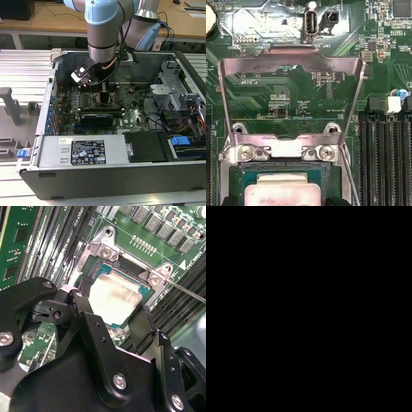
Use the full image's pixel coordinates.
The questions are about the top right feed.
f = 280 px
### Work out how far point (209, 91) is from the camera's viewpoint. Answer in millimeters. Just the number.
159

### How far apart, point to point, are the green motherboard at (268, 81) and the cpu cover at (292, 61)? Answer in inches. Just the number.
0.7

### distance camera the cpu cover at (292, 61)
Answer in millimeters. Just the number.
167

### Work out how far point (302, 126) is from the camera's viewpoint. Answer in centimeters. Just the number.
16.5

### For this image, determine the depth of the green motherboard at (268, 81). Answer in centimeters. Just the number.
16.4

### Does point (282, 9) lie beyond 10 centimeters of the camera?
Yes

